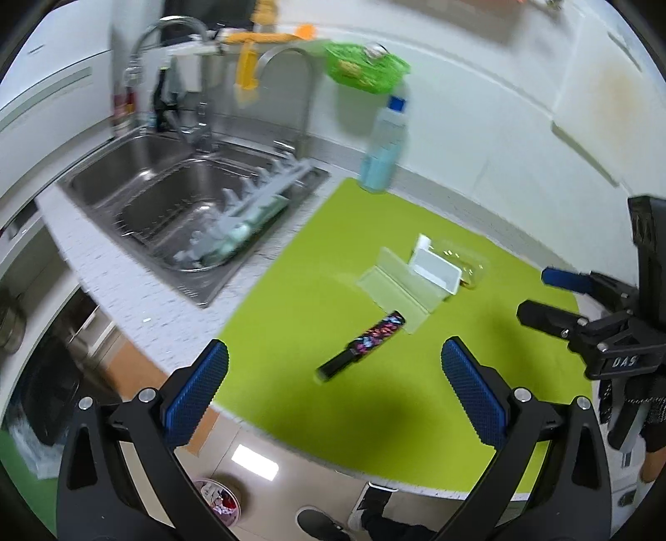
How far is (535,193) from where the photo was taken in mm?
411

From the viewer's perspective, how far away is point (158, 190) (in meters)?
0.47

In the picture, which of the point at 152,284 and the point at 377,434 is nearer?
the point at 377,434

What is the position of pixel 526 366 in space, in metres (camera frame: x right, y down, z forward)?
(0.319, 0.160, 0.309)

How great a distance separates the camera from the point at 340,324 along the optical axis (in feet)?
1.02

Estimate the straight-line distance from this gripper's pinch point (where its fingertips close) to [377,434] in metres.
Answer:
0.18

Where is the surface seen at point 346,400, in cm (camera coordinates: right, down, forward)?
(1.5, 14.2, 25.1)

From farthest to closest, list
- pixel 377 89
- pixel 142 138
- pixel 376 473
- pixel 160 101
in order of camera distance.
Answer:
pixel 142 138
pixel 160 101
pixel 377 89
pixel 376 473

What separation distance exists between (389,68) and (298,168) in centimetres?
28.1

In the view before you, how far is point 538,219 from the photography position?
1.442 ft

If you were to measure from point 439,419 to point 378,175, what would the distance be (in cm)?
44.2

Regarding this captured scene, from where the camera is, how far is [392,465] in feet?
0.68

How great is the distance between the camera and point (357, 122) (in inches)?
19.46

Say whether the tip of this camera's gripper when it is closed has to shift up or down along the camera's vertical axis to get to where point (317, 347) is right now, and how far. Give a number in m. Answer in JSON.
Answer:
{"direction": "down", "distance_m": 0.056}

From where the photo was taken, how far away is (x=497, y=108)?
1.127ft

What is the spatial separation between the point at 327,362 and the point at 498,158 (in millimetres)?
500

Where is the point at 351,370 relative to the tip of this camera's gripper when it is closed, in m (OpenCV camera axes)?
(0.022, 0.080, 0.145)

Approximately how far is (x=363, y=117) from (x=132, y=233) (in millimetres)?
510

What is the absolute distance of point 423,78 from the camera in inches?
14.57

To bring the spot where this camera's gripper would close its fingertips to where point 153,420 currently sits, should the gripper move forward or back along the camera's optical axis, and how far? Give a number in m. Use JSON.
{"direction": "back", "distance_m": 0.078}

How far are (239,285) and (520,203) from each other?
1.897ft

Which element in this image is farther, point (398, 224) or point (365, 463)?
point (398, 224)

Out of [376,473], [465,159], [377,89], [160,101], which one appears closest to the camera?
[376,473]

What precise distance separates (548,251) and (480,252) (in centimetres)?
22.3

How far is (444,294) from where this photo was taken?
34.6cm

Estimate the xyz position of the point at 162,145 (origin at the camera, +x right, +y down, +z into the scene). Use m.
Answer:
(-0.551, -0.400, 0.624)

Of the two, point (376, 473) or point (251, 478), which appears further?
point (251, 478)
